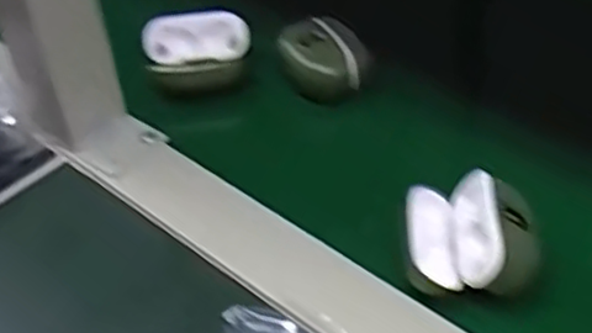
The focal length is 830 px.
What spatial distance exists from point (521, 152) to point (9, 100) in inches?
20.39

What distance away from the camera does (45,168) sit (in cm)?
45.1

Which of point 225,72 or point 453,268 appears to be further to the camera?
point 225,72

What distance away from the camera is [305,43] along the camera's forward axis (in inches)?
18.84

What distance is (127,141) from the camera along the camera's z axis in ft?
1.518

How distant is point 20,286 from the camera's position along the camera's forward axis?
1.313 ft

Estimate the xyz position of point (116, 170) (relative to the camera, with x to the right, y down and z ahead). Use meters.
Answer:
(-0.096, 0.002, 0.443)

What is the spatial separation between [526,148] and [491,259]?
48.6 cm

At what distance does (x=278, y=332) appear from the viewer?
35.6cm

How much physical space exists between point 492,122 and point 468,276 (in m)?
0.445

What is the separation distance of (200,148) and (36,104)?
108 mm

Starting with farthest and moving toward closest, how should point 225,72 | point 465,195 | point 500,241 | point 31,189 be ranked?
1. point 225,72
2. point 31,189
3. point 465,195
4. point 500,241

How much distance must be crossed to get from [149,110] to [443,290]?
22.9cm

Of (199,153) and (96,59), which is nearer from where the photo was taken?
(96,59)

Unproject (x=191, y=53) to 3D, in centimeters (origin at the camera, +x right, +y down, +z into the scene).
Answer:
(-6.4, -6.9, 50.5)

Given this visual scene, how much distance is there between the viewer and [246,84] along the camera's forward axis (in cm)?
50.0

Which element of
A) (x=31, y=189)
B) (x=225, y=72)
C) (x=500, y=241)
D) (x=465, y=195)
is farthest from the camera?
(x=225, y=72)

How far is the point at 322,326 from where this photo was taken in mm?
349

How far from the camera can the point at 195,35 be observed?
508 mm

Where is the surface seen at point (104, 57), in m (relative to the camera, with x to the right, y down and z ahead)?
(-0.105, -0.060, 0.454)

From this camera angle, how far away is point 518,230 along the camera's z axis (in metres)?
0.363
